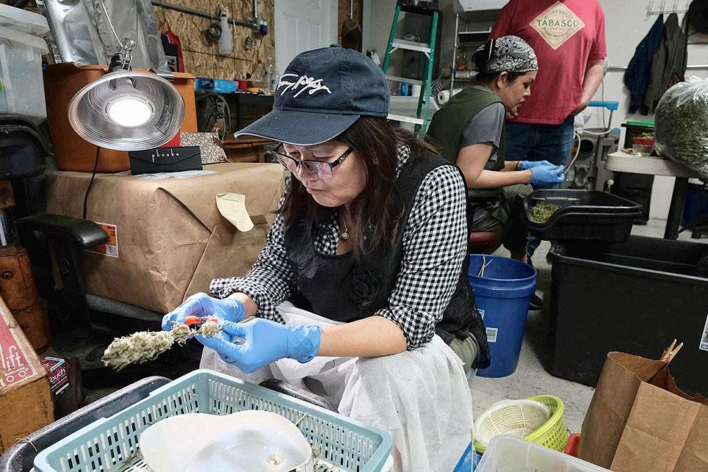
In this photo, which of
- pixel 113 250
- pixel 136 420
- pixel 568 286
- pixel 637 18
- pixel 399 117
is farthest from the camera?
pixel 637 18

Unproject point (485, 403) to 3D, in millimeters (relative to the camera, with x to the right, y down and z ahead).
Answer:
(494, 626, 1649)

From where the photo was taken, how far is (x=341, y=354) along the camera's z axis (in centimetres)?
90

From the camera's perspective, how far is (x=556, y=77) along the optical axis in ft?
7.70

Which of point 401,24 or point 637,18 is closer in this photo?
point 637,18

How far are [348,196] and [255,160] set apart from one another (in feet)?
5.58

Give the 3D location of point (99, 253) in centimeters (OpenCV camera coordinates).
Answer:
(-81, 6, 140)

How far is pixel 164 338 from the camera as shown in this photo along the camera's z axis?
765 millimetres

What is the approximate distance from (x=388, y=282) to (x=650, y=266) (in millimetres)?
1464

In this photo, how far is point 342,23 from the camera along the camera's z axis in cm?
516

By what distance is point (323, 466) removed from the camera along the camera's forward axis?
0.75m

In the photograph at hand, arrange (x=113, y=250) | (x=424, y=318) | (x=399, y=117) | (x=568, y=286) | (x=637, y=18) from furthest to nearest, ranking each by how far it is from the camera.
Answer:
(x=637, y=18) → (x=399, y=117) → (x=568, y=286) → (x=113, y=250) → (x=424, y=318)

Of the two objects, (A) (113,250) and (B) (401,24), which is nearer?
(A) (113,250)

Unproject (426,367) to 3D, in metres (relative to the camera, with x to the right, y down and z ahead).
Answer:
(0.16, 0.28, 0.96)

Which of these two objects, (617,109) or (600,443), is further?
(617,109)

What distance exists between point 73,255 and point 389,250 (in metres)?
0.95

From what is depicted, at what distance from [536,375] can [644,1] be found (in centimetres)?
456

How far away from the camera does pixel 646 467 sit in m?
0.76

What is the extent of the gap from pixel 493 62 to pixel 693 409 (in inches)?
63.6

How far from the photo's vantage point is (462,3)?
4.84 m

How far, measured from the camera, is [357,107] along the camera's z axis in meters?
0.89

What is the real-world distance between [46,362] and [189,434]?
35.9 inches

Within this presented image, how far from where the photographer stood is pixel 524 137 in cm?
246
